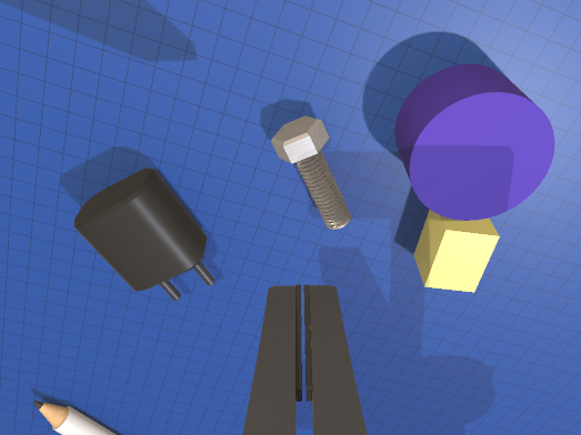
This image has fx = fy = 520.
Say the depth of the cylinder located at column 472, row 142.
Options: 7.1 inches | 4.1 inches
7.1 inches
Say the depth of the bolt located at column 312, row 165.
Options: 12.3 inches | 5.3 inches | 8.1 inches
8.1 inches
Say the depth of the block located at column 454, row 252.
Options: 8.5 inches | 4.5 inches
8.5 inches
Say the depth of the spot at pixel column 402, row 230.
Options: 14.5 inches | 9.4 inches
9.4 inches
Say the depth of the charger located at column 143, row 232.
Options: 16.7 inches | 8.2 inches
8.2 inches
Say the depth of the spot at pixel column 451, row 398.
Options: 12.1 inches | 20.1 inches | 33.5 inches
12.1 inches
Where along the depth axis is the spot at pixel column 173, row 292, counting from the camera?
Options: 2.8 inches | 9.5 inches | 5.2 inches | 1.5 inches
9.5 inches
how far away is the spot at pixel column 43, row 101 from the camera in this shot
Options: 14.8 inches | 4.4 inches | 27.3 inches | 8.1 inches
8.1 inches
